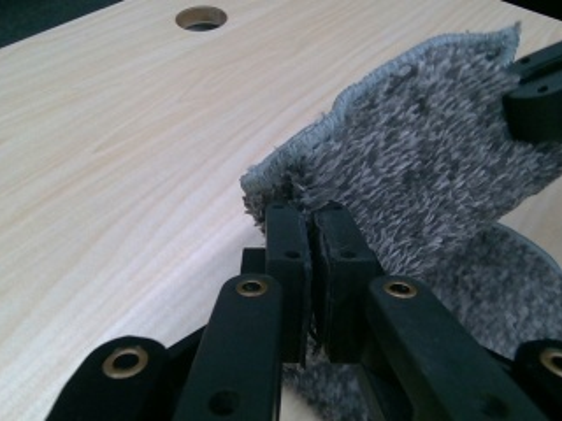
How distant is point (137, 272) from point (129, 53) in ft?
0.72

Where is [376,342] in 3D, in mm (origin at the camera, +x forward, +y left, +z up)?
(71, -18, -25)

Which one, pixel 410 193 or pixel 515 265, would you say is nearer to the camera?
pixel 410 193

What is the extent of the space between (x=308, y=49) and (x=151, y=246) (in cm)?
22.9

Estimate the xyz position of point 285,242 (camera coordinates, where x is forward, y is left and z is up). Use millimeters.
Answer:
(85, -1, -7)

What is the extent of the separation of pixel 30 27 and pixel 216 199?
5.981 ft

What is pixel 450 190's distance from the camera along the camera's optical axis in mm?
120

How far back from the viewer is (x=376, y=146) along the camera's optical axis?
0.11m

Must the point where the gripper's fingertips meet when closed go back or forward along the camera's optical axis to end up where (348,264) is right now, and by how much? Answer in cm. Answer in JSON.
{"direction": "back", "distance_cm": 3.8}

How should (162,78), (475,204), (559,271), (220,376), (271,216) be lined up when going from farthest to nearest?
(162,78)
(559,271)
(475,204)
(271,216)
(220,376)

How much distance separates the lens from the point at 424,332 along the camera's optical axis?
0.06 metres

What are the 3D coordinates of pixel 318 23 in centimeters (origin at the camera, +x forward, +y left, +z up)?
(36.9, -3.6, 18.1)

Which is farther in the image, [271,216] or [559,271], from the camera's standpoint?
[559,271]

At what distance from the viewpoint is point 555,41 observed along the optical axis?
0.37 meters

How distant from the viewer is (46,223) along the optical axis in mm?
219

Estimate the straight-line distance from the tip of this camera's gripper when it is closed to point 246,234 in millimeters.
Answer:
110

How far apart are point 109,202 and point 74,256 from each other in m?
0.04

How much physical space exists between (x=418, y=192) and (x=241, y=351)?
0.08 metres

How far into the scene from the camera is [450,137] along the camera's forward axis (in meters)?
0.12

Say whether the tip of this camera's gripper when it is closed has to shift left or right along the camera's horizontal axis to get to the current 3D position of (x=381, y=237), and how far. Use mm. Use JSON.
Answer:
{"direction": "right", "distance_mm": 22}

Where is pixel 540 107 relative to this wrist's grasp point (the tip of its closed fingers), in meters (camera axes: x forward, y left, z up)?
(0.003, -0.072, 0.039)

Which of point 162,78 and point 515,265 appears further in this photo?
point 162,78

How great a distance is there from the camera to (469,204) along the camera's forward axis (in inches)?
4.90

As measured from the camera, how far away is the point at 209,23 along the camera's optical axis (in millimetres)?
370

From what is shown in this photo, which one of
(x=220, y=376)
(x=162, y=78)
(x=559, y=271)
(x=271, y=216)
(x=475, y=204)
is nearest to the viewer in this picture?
(x=220, y=376)

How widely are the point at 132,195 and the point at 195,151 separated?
5.2cm

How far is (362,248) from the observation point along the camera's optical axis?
8.1 cm
